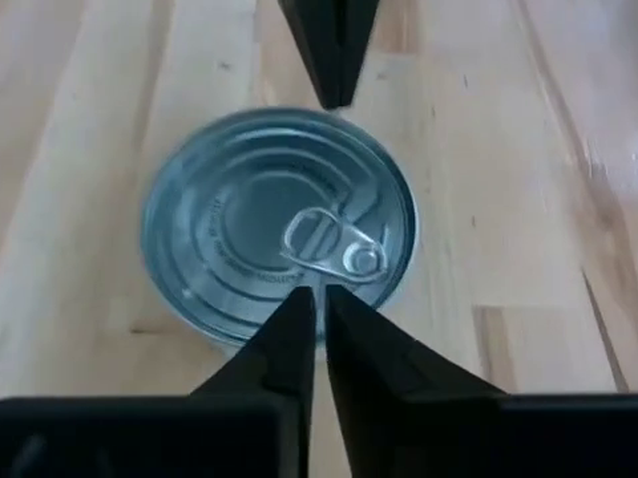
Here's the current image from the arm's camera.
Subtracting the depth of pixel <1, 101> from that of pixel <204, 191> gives -52 millimetres.
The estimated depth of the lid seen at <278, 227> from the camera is 137 millimetres.
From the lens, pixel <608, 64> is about 219 millimetres away.
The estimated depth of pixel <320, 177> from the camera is 143 millimetres.
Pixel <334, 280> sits 130 millimetres from the camera.
